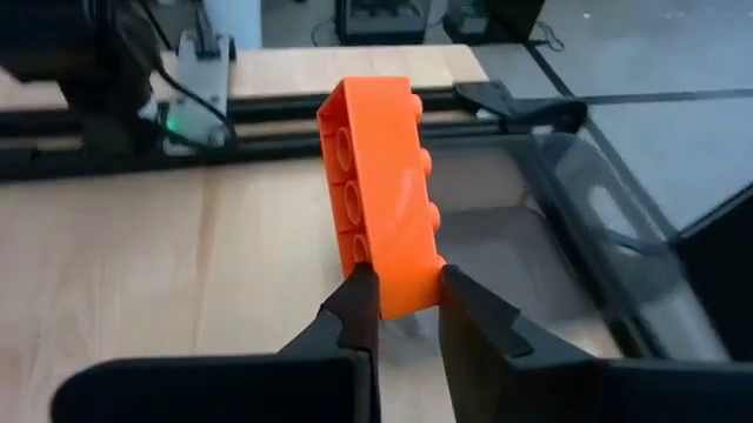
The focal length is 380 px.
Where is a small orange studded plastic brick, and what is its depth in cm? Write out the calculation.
Location: (382, 194)
Opposite edges: (363, 76), (403, 315)
Span in pixels = sqrt((403 - 363)^2 + (315 - 76)^2) = 242 px
Physical span: about 6.4 cm
Depth = focal length * physical span / span in pixels = 380 * 6.4 / 242 = 10.0 cm
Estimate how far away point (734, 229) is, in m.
1.17
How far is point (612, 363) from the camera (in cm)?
3.7
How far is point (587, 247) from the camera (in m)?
0.30
